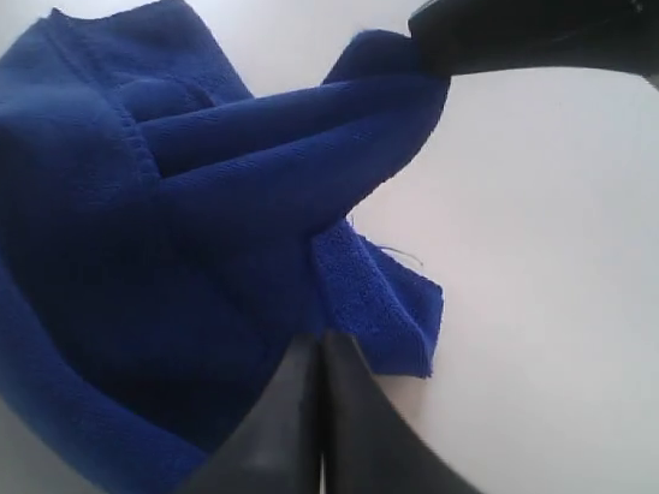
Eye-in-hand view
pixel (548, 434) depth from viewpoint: 292 mm
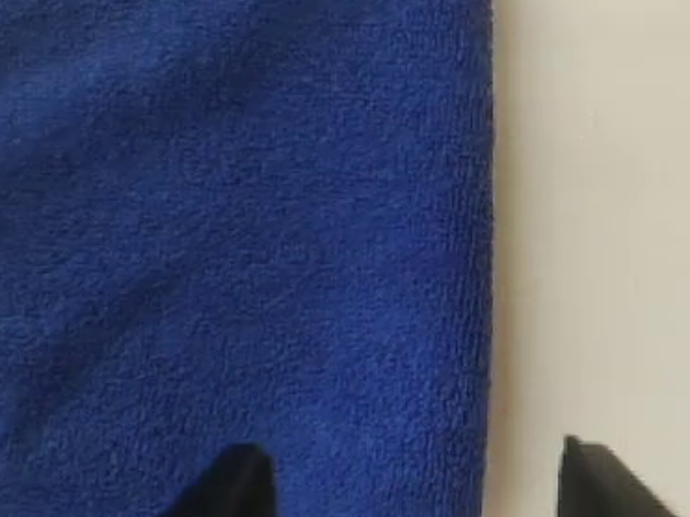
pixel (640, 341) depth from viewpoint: 185 mm
